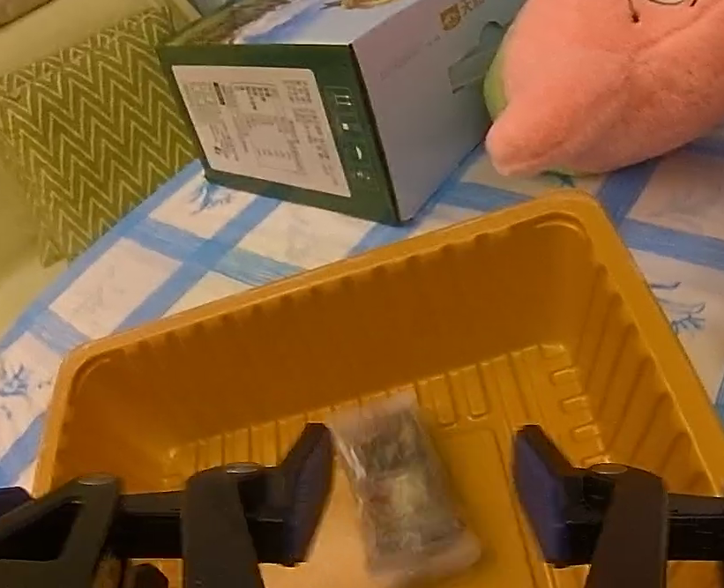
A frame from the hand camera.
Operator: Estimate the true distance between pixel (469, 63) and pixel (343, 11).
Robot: about 3.7 inches
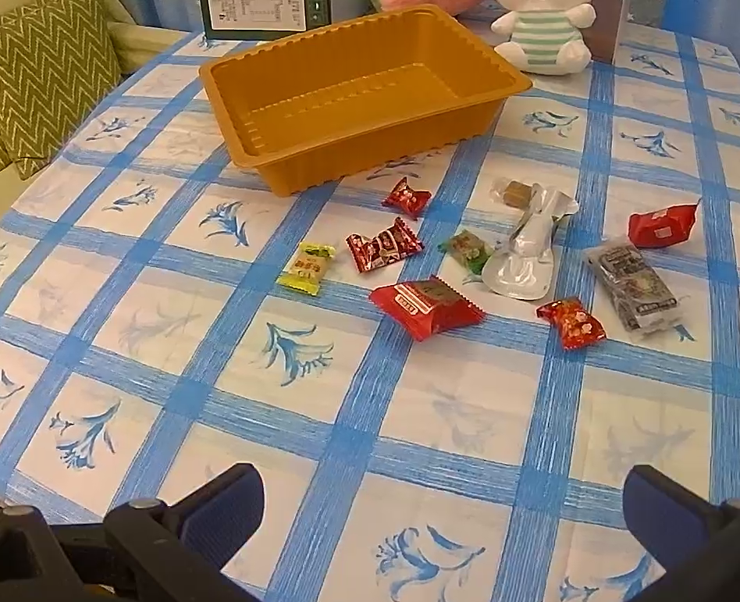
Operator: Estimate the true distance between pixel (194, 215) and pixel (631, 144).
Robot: about 16.9 inches
